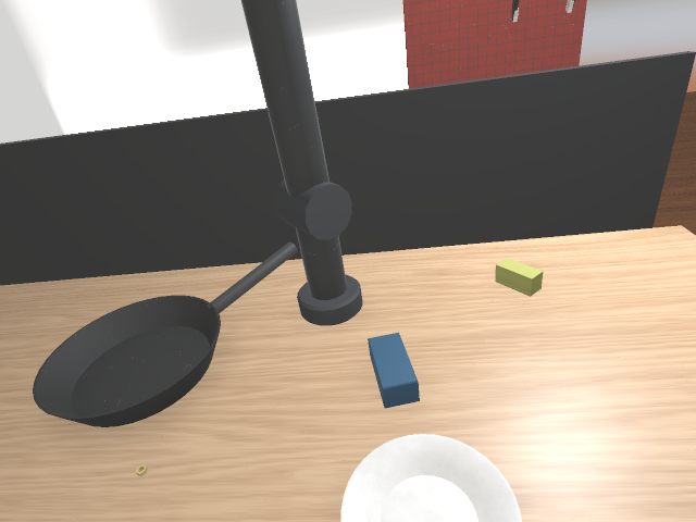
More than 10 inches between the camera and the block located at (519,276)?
yes
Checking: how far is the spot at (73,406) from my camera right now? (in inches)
roughly 22 inches
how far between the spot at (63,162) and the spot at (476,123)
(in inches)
roughly 32 inches
